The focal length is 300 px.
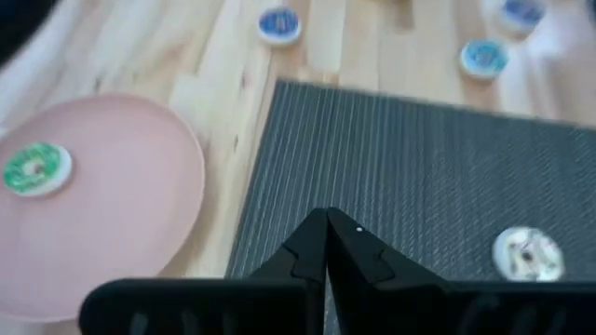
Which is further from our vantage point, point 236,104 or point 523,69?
point 523,69

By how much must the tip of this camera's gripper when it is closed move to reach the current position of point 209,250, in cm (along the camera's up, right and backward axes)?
(-4.7, -8.5, -14.1)

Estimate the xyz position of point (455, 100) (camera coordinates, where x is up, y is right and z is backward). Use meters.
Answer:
(0.076, 0.168, -0.324)

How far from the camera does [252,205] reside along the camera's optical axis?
26.8 centimetres

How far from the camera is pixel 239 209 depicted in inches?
10.47

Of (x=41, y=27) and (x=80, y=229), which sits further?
(x=41, y=27)

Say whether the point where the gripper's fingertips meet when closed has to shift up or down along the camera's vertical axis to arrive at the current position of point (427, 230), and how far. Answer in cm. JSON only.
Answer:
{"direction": "down", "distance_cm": 3.3}

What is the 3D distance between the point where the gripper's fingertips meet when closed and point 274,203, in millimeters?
164

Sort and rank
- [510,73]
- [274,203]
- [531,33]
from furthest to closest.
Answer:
[531,33] → [510,73] → [274,203]

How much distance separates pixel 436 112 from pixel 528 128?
0.316 ft

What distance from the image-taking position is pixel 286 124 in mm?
305

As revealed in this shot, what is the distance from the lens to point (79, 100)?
28.0cm

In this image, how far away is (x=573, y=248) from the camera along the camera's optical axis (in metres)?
0.26

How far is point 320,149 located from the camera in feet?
0.96

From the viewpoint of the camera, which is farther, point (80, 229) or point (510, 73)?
point (510, 73)

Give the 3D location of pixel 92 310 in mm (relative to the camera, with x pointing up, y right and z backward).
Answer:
(-16, -25, -35)

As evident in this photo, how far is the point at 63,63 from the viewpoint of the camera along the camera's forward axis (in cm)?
33.0

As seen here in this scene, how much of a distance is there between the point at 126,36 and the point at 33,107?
124 mm

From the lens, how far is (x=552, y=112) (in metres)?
0.32

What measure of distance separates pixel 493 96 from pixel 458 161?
99mm

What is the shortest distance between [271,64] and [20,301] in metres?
0.30

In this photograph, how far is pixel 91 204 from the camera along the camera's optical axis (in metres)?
0.26

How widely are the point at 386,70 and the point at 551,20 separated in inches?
9.56

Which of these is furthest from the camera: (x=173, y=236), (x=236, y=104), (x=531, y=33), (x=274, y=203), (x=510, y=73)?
(x=531, y=33)

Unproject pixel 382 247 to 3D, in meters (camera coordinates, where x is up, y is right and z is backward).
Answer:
(-0.019, 0.020, -0.074)

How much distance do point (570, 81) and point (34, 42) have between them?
0.61 metres

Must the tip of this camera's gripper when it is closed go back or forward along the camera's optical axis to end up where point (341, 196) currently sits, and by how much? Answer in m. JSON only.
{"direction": "forward", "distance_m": 0.164}
